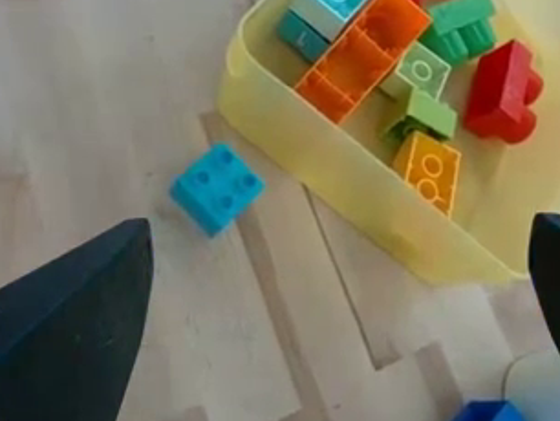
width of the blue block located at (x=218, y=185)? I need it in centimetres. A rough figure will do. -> It measures about 4 centimetres.
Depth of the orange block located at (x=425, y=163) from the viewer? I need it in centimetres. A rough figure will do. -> Roughly 34 centimetres.
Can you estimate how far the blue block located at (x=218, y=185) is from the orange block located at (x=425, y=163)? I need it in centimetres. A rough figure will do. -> roughly 12 centimetres
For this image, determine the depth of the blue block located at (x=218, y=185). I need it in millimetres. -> Estimated at 285 millimetres.
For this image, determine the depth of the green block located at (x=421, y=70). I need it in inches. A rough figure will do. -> Around 14 inches.
